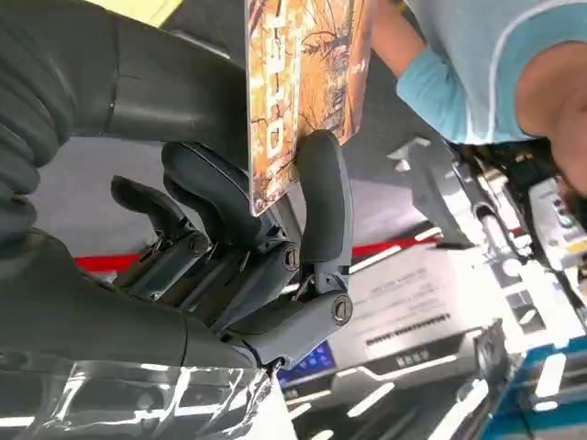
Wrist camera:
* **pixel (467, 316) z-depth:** 23 feet
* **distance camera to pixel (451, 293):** 24 feet
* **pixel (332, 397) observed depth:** 28 feet
